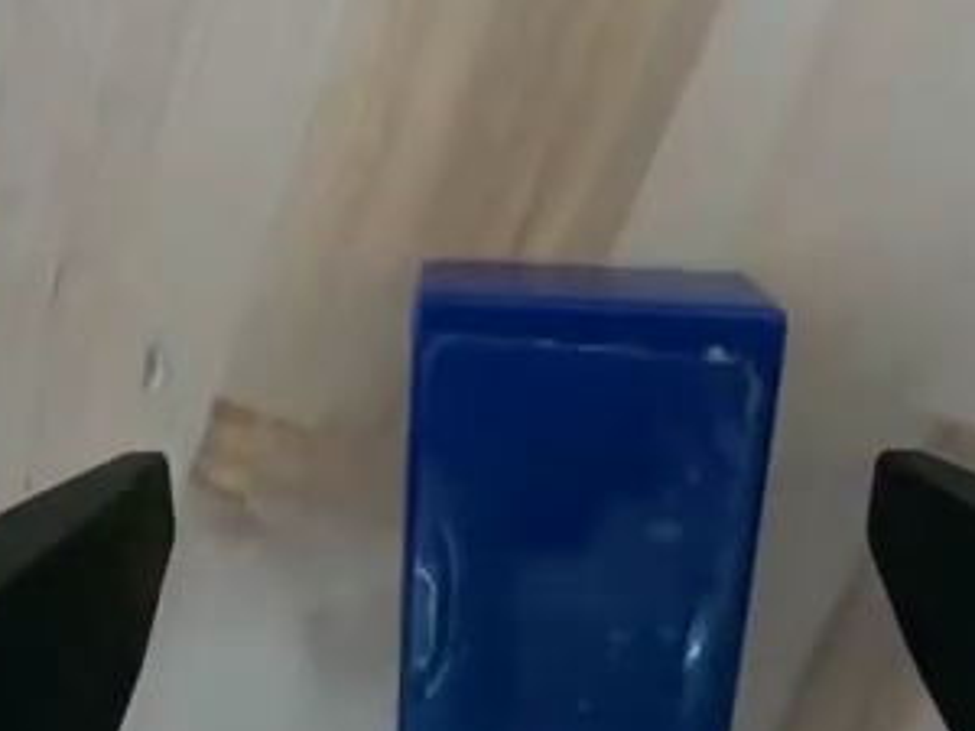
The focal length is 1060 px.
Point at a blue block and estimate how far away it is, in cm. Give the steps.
Pixel: (593, 394)
Edge pixels: (408, 543), (748, 572)
Span in pixels = √((748 − 408)² + (572 − 543)²) = 341 px
Real span ≈ 3.2 cm
Depth = focal length × real span / span in pixels = 1060 × 3.2 / 341 = 9.9 cm
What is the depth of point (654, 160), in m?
0.109
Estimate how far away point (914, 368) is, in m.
0.114
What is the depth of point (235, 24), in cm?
10.6
